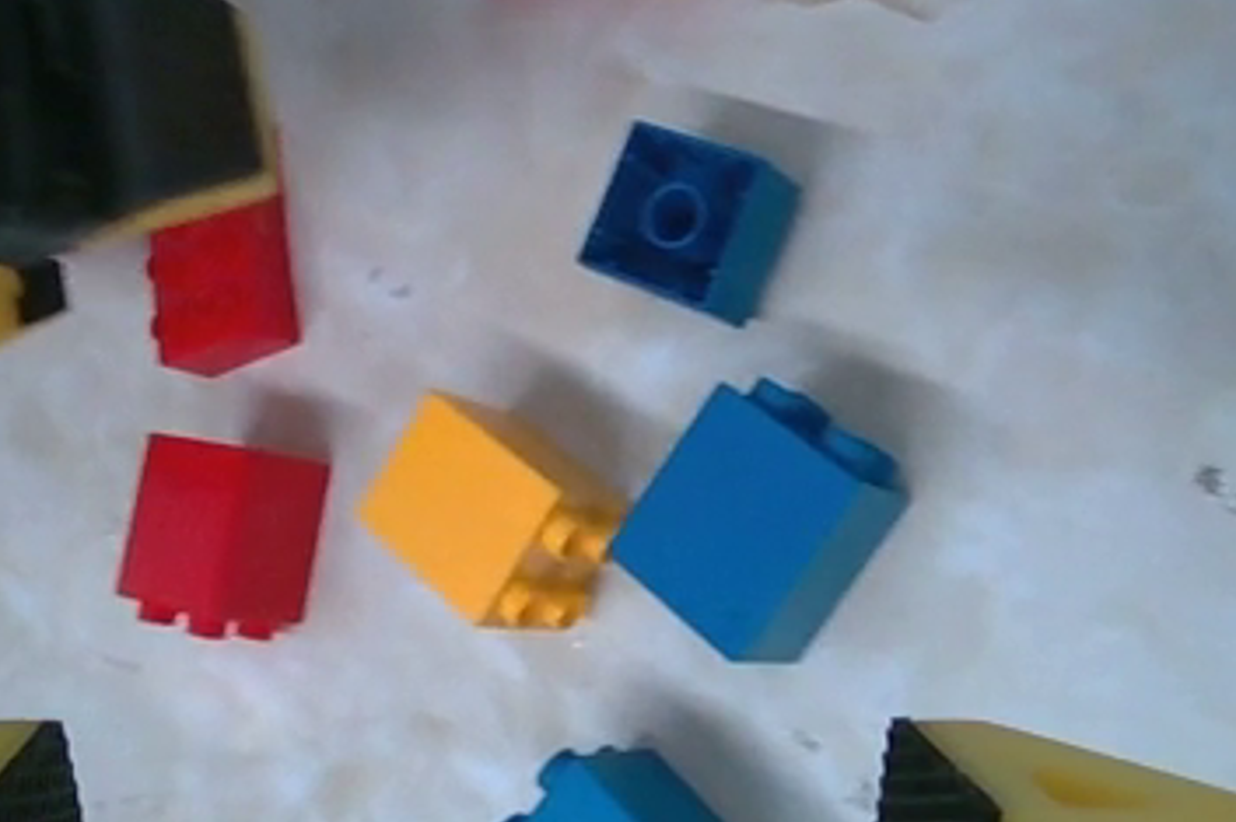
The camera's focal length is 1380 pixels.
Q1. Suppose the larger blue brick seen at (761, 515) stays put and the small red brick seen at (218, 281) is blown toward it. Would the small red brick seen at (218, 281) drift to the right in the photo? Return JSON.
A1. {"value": "yes"}

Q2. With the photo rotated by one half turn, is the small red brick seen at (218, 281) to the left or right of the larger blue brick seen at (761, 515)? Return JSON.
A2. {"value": "right"}

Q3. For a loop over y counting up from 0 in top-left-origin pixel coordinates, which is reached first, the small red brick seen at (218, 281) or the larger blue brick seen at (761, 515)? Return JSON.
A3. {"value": "the small red brick"}

